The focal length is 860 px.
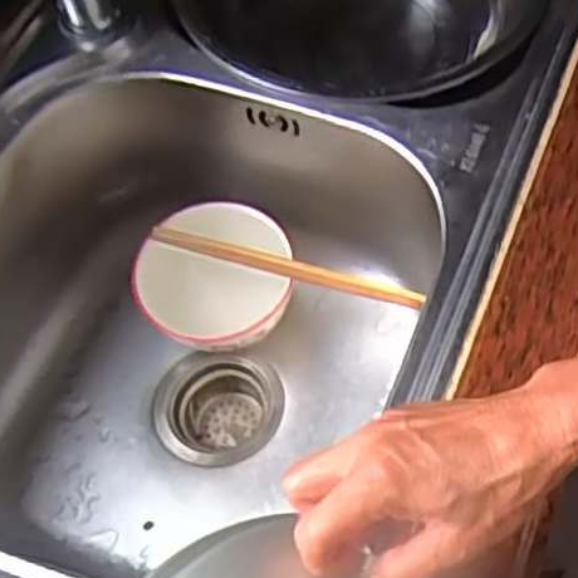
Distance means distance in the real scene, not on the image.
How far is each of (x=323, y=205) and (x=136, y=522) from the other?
30.7 centimetres

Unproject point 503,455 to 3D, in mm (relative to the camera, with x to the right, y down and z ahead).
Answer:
(87, 68, 339)

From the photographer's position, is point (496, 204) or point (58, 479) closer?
point (496, 204)

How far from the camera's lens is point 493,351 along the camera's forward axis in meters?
0.513

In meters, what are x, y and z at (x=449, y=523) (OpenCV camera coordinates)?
(0.066, 0.096, 0.343)

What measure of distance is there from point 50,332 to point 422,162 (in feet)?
1.225

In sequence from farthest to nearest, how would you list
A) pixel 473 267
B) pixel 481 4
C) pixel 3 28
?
pixel 481 4 → pixel 3 28 → pixel 473 267

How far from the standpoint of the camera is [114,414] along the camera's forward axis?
78.0cm

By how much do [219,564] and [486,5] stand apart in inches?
23.53

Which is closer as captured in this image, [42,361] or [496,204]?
[496,204]

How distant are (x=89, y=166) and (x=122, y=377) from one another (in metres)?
0.185

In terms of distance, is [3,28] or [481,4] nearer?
[3,28]

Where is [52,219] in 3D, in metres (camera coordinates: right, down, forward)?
(-0.196, -0.059, 0.782)

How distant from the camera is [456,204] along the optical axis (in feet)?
1.960

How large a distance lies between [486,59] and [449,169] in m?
0.114

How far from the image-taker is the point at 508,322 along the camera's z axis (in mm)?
524

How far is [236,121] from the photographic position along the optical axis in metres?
0.725

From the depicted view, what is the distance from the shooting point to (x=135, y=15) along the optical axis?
2.367 feet

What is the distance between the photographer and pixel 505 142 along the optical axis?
63.2 centimetres

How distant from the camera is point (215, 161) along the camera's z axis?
769mm

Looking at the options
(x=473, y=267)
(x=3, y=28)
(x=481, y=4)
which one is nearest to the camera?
(x=473, y=267)

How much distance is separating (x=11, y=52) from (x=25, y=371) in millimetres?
262

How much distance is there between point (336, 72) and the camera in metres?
0.807
